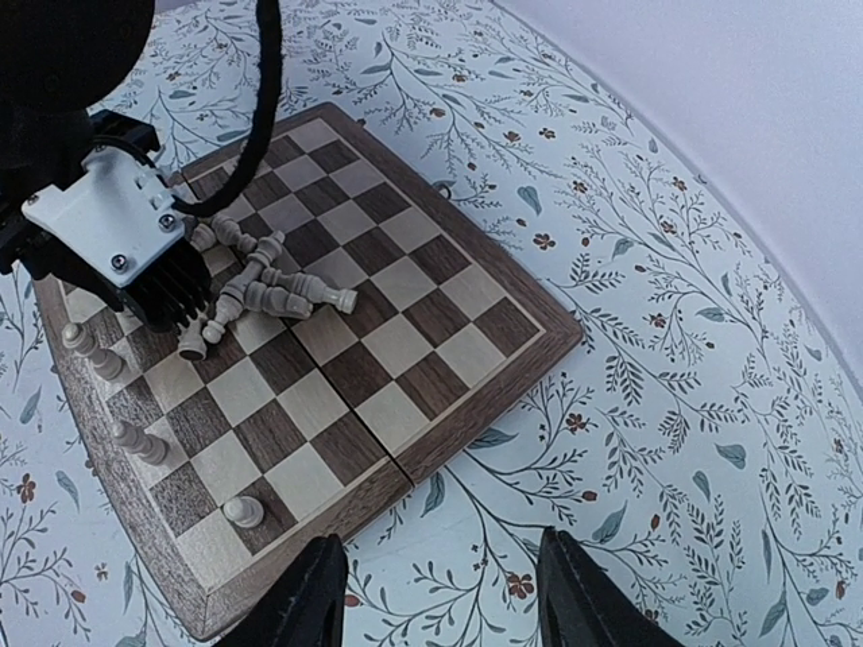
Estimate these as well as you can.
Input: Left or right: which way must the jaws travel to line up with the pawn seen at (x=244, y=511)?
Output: left
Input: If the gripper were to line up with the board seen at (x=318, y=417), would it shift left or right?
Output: left
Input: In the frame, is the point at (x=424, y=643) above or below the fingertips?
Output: below
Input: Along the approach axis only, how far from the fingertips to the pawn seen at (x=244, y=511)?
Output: about 7.6 cm
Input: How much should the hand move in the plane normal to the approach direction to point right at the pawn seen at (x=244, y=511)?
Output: left 9.2 cm; down 7.9 cm
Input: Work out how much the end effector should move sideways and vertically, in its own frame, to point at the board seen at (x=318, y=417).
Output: left 6.1 cm; down 5.8 cm
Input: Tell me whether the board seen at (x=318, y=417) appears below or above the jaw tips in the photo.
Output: above
